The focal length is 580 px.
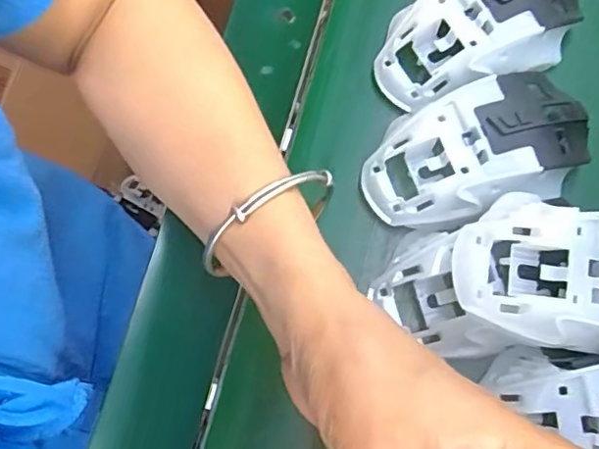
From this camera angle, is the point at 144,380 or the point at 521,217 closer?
the point at 521,217

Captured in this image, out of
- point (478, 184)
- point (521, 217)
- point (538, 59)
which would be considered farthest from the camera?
point (538, 59)

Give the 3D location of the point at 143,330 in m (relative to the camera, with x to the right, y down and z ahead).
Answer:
(-0.081, 0.055, 0.302)

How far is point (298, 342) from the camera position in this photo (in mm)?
211

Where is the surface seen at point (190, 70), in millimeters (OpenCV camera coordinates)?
(-50, -70, 265)

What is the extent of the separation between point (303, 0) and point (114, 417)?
0.248 m

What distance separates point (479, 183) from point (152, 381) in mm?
191

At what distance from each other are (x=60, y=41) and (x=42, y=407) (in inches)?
6.65

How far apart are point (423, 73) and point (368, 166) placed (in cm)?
6.4

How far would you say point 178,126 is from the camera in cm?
25.4

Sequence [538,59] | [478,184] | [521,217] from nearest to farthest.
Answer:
[521,217] < [478,184] < [538,59]

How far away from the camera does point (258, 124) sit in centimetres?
26.7

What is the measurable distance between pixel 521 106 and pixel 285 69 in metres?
0.126

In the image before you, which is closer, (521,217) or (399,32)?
(521,217)

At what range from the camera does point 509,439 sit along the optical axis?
0.643ft

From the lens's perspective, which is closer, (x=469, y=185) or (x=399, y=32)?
(x=469, y=185)

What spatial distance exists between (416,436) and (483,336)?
97 mm

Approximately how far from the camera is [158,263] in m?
0.302

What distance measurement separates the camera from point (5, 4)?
0.753 ft

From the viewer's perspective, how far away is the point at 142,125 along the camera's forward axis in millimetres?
260

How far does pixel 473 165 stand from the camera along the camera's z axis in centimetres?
28.0

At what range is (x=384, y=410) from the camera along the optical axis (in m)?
0.183

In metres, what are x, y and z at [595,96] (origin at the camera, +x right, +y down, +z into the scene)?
(0.176, -0.076, 0.347)
